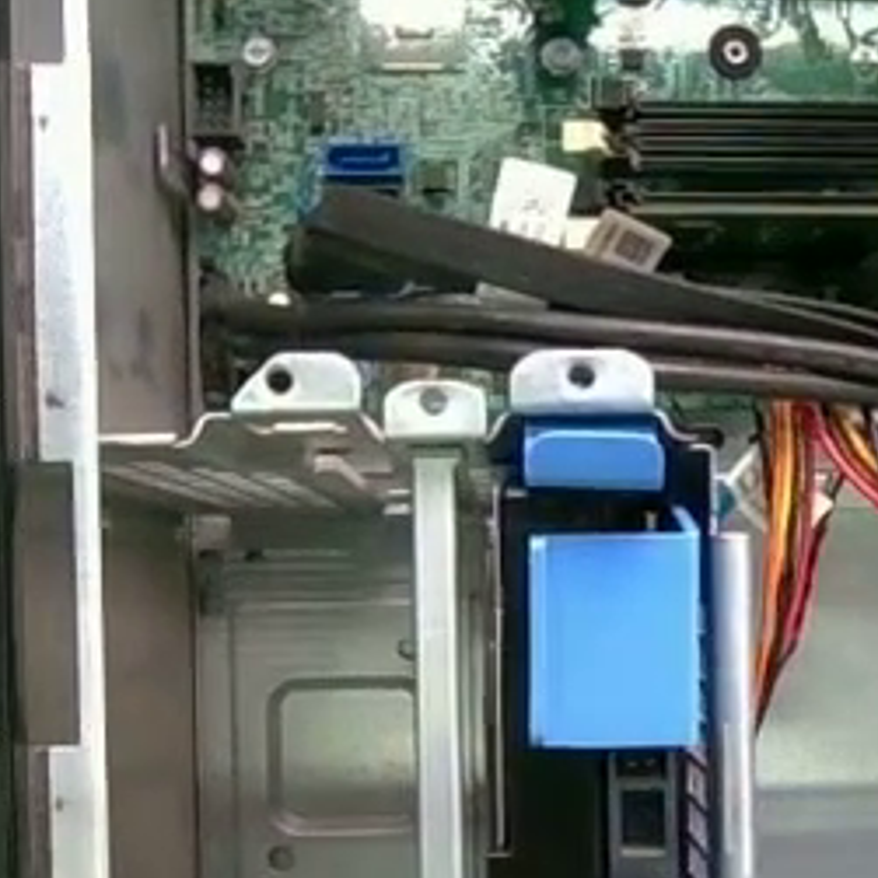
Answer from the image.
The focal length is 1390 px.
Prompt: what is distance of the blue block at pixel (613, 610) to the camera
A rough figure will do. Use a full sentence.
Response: The blue block at pixel (613, 610) is at a depth of 17 cm.

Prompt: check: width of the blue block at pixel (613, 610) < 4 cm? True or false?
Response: true

